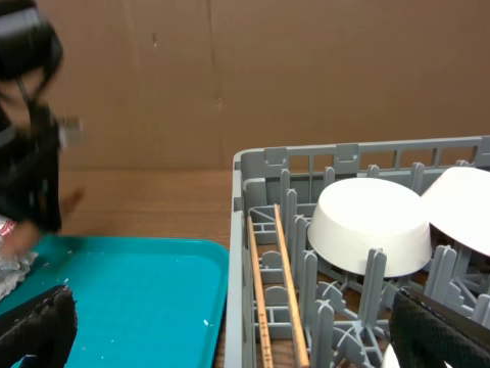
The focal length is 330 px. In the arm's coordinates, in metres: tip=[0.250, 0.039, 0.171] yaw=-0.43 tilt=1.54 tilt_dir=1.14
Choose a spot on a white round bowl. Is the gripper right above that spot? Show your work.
White round bowl: pixel (370, 213)
Where the gripper would land: below the image
Gap right in the image: about 0.118 m
Gap up in the image: about 0.185 m
Image right, in the arm's axes = (cos(yaw), sin(yaw)) = (cos(-0.43), sin(-0.43)) = (0.909, -0.417)
Image up, in the arm's axes = (-sin(yaw), cos(yaw)) = (0.417, 0.909)
Move = gap right * image right + gap up * image up = 0.118 * (0.909, -0.417) + 0.185 * (0.417, 0.909) = (0.184, 0.119) m
Target = tip + move = (0.250, 0.039) + (0.184, 0.119) = (0.434, 0.158) m
Distance to move = sqrt(0.184^2 + 0.119^2) = 0.219 m
Lined up (within 0.02 m)? 0.219 >= 0.02, so no
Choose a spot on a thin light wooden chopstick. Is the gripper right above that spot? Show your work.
Thin light wooden chopstick: pixel (299, 337)
Where the gripper would land: below the image
Gap right in the image: about 0.042 m
Gap up in the image: about 0.104 m
Image right, in the arm's axes = (cos(yaw), sin(yaw)) = (cos(-0.43), sin(-0.43)) = (0.909, -0.417)
Image up, in the arm's axes = (-sin(yaw), cos(yaw)) = (0.417, 0.909)
Move = gap right * image right + gap up * image up = 0.042 * (0.909, -0.417) + 0.104 * (0.417, 0.909) = (0.082, 0.077) m
Target = tip + move = (0.250, 0.039) + (0.082, 0.077) = (0.332, 0.116) m
Distance to move = sqrt(0.082^2 + 0.077^2) = 0.112 m
Lined up (within 0.02 m)? 0.112 >= 0.02, so no
